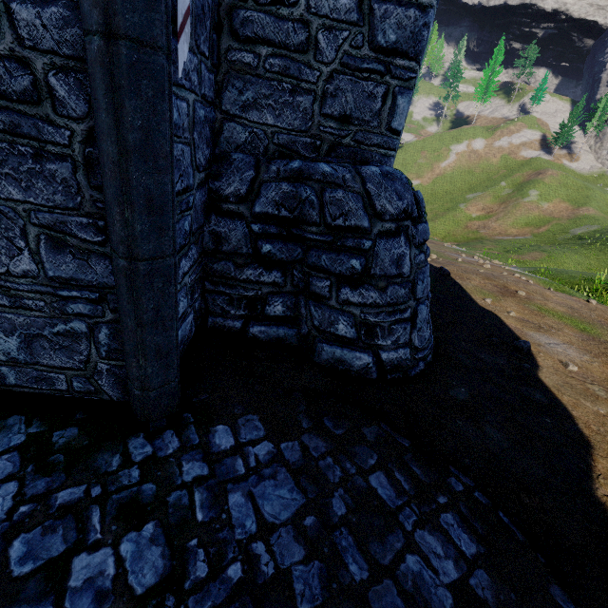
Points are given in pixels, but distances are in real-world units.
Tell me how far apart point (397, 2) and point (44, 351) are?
5.55m

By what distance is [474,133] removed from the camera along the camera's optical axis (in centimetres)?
6694

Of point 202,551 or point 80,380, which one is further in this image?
point 80,380

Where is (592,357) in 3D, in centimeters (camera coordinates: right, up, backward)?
(599, -111, -631)

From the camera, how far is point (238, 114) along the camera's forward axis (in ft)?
13.6

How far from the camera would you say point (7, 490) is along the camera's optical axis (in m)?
2.47

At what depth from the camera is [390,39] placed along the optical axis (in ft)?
12.5

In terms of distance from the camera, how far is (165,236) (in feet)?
7.86

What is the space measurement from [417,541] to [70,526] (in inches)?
111

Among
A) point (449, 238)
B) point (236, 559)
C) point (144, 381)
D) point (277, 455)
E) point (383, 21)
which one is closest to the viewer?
point (236, 559)

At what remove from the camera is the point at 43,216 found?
239 centimetres

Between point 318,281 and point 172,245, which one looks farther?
point 318,281

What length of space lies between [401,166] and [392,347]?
70669mm

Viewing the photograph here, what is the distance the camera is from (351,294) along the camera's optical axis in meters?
4.18

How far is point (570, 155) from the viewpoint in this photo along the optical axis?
62.9m

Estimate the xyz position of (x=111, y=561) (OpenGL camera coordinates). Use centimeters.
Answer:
(-139, -186, -219)

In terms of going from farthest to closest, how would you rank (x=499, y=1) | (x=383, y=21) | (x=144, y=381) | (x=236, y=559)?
(x=499, y=1)
(x=383, y=21)
(x=144, y=381)
(x=236, y=559)

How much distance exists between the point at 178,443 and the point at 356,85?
484cm

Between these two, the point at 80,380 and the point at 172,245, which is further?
the point at 80,380

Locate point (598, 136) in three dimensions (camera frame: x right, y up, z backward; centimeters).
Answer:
(6110, 3473, -6297)

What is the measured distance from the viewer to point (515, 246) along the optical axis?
40.2 metres

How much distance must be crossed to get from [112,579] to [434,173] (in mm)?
73865

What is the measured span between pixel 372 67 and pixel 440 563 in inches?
214
